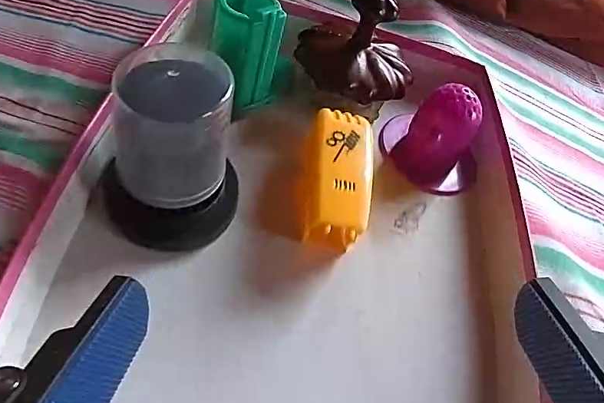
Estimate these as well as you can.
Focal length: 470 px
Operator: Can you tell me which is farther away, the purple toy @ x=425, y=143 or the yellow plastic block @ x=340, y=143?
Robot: The purple toy.
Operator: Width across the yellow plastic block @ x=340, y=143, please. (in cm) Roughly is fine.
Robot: About 3cm.
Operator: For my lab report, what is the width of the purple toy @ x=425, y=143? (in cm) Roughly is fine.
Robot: About 5cm.
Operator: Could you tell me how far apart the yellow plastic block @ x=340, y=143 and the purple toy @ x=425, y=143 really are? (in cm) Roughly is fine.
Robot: About 6cm.
